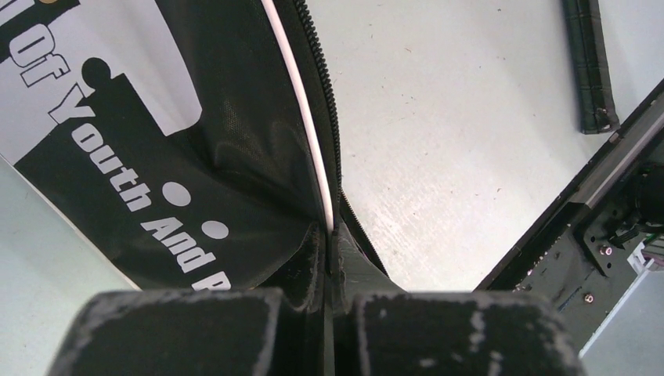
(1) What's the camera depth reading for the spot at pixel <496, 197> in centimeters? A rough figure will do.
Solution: about 32 cm
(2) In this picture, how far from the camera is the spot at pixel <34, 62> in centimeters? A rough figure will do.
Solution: about 19 cm
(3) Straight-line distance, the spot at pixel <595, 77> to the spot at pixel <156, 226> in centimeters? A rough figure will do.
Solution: about 40 cm
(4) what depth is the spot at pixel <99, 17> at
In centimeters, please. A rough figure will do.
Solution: about 19 cm
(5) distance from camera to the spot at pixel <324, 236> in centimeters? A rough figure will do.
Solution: about 12 cm
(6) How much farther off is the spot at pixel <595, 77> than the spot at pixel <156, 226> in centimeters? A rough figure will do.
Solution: about 11 cm
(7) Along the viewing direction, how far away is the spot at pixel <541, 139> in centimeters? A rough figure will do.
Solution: about 33 cm
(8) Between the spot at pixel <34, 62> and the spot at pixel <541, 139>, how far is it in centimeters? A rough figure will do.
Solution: about 40 cm
